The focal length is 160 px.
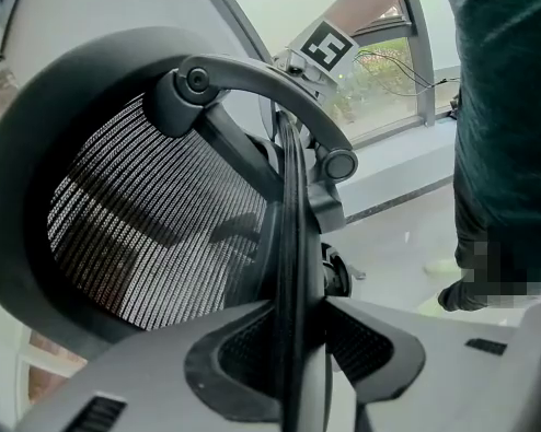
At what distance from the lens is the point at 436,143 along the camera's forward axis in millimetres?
649

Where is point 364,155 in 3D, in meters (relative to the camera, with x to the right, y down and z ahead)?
(0.645, -0.428, 0.993)

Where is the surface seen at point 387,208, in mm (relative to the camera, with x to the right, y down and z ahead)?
(903, -58, 1087)

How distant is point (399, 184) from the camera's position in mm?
903

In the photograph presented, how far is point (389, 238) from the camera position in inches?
39.36

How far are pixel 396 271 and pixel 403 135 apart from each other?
37.67 inches

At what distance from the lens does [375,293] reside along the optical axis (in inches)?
34.92

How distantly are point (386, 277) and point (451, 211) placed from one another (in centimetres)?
68.7

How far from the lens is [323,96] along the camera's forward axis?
218 mm

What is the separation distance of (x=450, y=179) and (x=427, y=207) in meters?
0.271

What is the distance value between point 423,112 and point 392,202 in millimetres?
701

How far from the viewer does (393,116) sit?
86.5 centimetres

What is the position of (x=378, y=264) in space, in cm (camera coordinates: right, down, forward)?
(73.9, 34.5, 97.1)

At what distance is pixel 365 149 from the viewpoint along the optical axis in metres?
1.013

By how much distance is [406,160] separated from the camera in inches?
29.94

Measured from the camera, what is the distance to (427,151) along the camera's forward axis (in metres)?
0.678

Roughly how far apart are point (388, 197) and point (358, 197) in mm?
230

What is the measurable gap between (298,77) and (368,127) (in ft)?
3.720
